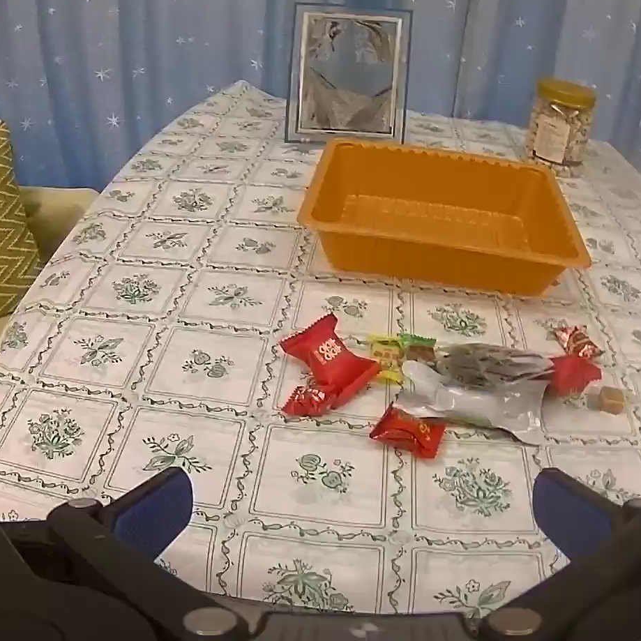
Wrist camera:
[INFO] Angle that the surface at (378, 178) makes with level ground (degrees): 77°
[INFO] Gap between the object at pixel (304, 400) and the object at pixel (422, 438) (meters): 0.036 metres
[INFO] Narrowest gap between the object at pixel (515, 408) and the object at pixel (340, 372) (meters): 0.019 metres
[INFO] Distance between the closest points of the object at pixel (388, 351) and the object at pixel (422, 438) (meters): 0.040 metres
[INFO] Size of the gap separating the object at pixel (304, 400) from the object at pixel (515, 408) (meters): 0.048 metres
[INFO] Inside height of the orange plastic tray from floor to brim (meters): 0.061 metres
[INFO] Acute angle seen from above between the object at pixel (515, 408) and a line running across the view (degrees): 13°
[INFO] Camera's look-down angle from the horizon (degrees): 41°
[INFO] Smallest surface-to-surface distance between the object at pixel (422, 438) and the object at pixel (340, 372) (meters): 0.032 metres
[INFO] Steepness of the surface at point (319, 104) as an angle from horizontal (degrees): 66°
